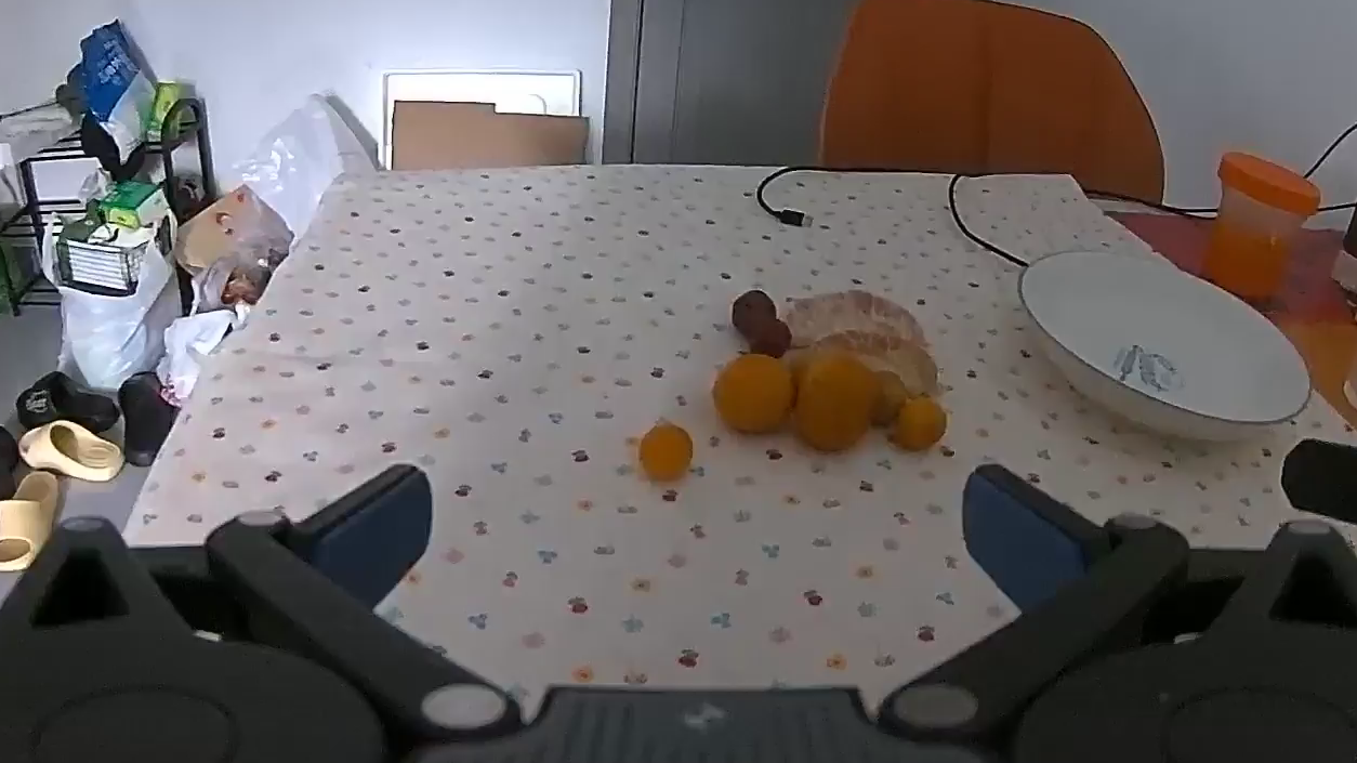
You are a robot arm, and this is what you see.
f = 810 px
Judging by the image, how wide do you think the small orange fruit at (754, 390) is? 3.8 centimeters
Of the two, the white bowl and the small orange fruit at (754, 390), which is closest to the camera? The small orange fruit
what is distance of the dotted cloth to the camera 44.3 centimeters
